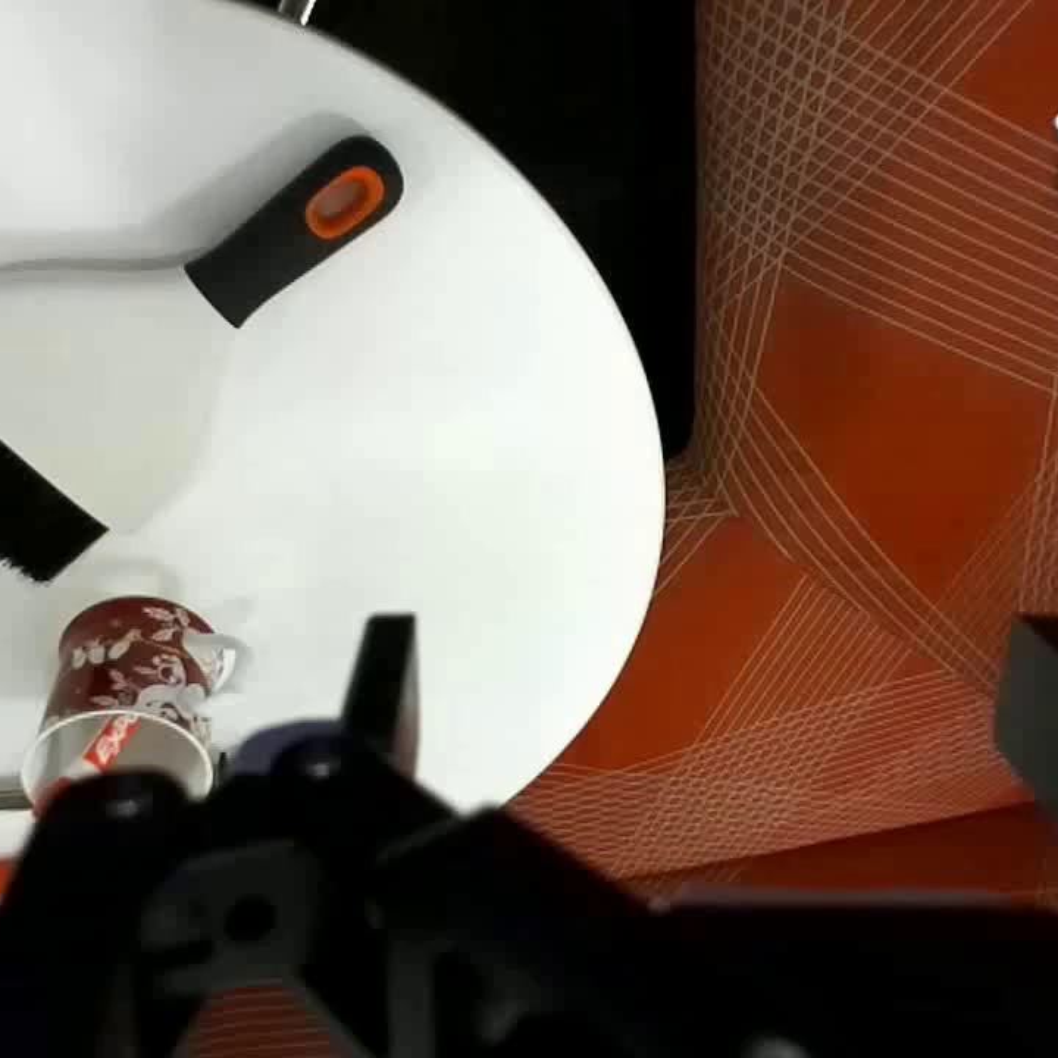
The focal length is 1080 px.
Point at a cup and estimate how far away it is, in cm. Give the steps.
Pixel: (144, 659)
Edges: (51, 691), (211, 734)
Size in pixels = √((211 − 51)² + (734 − 691)²) = 166 px
Physical size ≈ 8.7 cm
Depth = focal length × physical size ÷ size in pixels = 1080 × 8.7 ÷ 166 = 56.6 cm
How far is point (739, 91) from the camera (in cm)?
82.2
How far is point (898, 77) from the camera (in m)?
0.763
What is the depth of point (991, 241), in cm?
84.3
